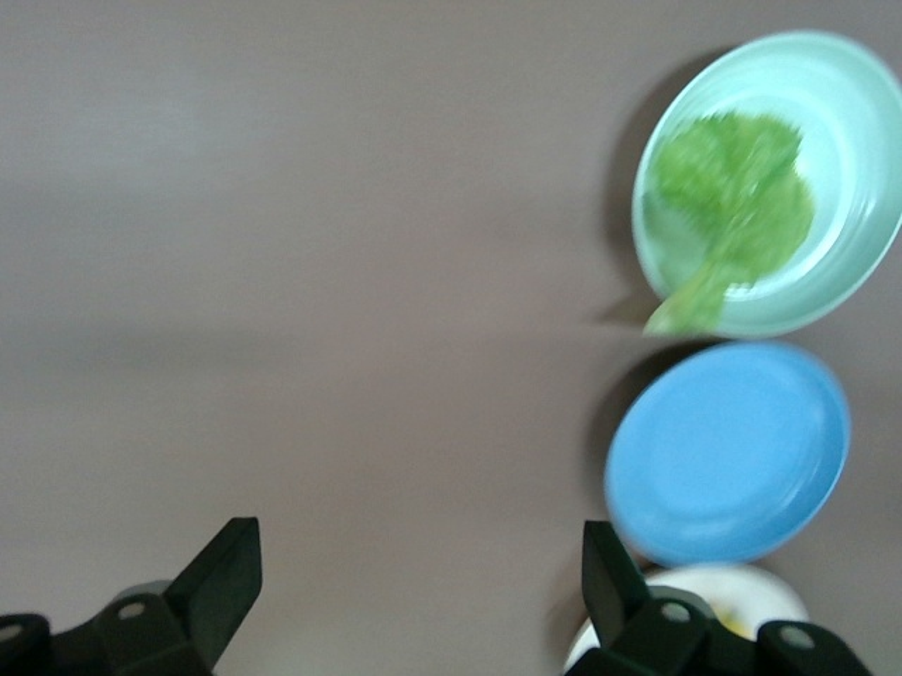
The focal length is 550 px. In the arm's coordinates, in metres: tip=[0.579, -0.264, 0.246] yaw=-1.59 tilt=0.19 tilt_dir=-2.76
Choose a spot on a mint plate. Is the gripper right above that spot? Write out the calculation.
Mint plate: at (851, 99)
Where the gripper would land: (414, 338)
Offset right in the image: about 0.301 m
Offset up in the image: about 0.162 m
Image right, in the arm's axes = (cos(yaw), sin(yaw)) = (cos(-1.59), sin(-1.59)) = (-0.019, -1.000)
Image up, in the arm's axes = (-sin(yaw), cos(yaw)) = (1.000, -0.019)
Move = offset right * image right + offset up * image up = 0.301 * (-0.019, -1.000) + 0.162 * (1.000, -0.019) = (0.156, -0.304) m
New position = tip + move = (0.579, -0.264) + (0.156, -0.304) = (0.735, -0.568) m
Length of the move = sqrt(0.156^2 + (-0.304)^2) = 0.342 m
Lined up (within 0.02 m)? 0.342 >= 0.02, so no
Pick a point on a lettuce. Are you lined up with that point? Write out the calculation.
Lettuce: at (734, 199)
Where the gripper would land: (414, 338)
Offset right in the image: about 0.226 m
Offset up in the image: about 0.097 m
Image right, in the arm's axes = (cos(yaw), sin(yaw)) = (cos(-1.59), sin(-1.59)) = (-0.019, -1.000)
Image up, in the arm's axes = (-sin(yaw), cos(yaw)) = (1.000, -0.019)
Move = offset right * image right + offset up * image up = 0.226 * (-0.019, -1.000) + 0.097 * (1.000, -0.019) = (0.093, -0.228) m
New position = tip + move = (0.579, -0.264) + (0.093, -0.228) = (0.672, -0.492) m
Length of the move = sqrt(0.093^2 + (-0.228)^2) = 0.246 m
Lined up (within 0.02 m)? 0.246 >= 0.02, so no
